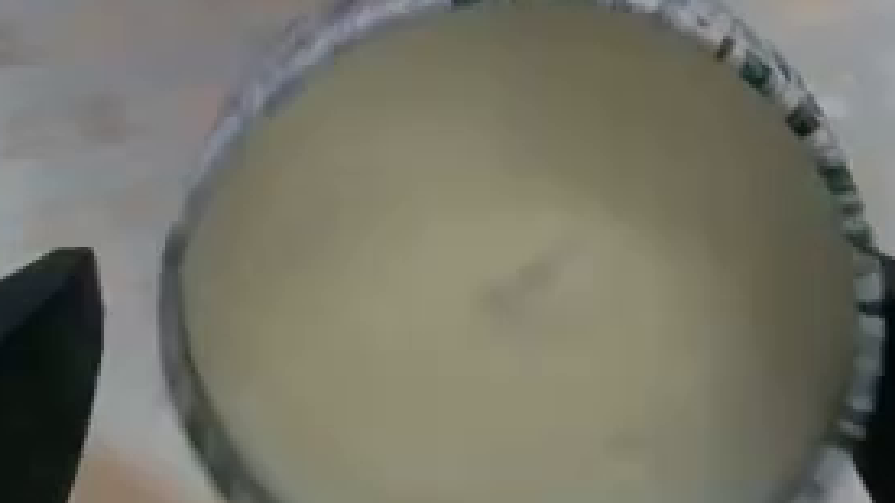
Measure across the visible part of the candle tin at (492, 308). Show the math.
Physical span ≈ 5.9 cm
Opposite edges: (177, 414), (853, 188)
Span in pixels = √((853 - 177)² + (414 - 188)²) = 713 px
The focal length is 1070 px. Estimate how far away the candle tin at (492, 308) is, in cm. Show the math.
Distance from the camera = focal length · physical span / span in pixels = 1070 · 5.9 / 713 = 8.9 cm
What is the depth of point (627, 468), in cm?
8.9
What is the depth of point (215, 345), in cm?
9.1
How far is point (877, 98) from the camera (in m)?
0.11
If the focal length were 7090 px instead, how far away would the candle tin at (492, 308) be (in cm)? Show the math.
Distance from the camera = focal length · physical span / span in pixels = 7090 · 5.9 / 713 = 58.7 cm
